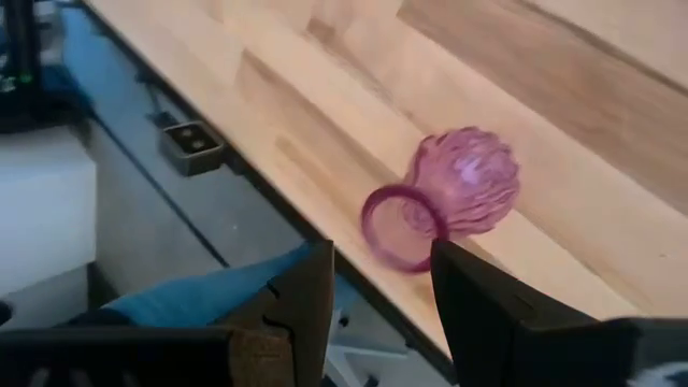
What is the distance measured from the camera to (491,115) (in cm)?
21.2

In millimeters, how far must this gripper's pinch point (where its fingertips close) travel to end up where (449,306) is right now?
27

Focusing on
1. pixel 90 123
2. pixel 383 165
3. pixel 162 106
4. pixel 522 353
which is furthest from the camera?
pixel 90 123

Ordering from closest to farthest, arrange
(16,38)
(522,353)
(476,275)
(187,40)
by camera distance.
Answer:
(522,353) < (476,275) < (187,40) < (16,38)

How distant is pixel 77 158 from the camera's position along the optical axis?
2.698m

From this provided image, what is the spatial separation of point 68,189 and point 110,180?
372mm

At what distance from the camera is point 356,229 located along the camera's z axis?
0.300 m

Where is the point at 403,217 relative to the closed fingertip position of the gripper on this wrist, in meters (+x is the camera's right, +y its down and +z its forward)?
(0.011, -0.009, 0.031)

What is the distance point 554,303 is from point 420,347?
259 mm

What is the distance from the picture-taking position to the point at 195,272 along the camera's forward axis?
2.314 m

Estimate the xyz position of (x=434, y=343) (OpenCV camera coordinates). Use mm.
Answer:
(70, 124, 290)

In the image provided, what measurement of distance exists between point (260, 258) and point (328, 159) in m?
1.657

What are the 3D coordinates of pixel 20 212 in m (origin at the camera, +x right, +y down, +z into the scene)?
(-2.438, 0.130, 2.557)

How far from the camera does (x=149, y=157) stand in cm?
220.4

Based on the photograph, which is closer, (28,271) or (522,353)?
(522,353)

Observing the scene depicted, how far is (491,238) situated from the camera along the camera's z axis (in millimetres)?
235

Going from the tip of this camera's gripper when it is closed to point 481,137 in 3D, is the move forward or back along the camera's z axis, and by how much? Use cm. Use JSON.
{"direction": "forward", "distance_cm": 7.4}

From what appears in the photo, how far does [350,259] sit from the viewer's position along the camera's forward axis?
314 mm

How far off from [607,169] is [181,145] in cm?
33.0

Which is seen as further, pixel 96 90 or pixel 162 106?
pixel 96 90

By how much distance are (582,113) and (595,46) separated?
33mm

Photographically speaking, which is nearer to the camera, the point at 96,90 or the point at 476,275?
the point at 476,275

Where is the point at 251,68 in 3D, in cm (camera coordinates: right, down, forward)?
(-8.9, -11.3, 31.2)

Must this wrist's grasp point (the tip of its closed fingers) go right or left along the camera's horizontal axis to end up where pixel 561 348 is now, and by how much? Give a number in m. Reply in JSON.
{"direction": "right", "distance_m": 0.019}

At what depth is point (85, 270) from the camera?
3.526 meters

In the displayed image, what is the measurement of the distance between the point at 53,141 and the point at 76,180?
0.337m

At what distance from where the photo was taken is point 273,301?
67mm
